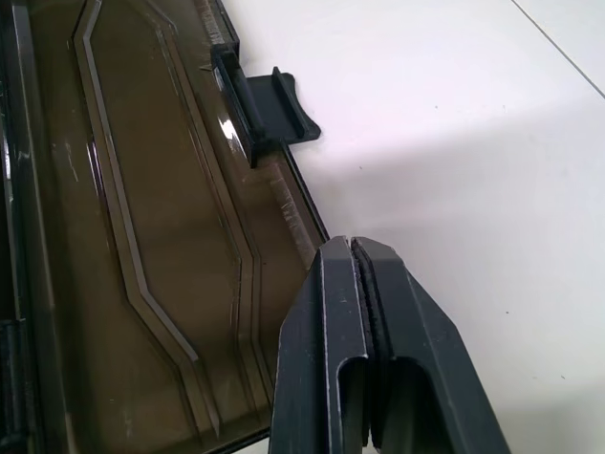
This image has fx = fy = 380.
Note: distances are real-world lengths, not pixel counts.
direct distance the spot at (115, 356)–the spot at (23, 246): 4.4 cm
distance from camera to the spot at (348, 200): 13.2 cm
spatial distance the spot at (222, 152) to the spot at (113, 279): 5.5 cm
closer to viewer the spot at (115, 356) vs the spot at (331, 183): The spot at (115, 356)
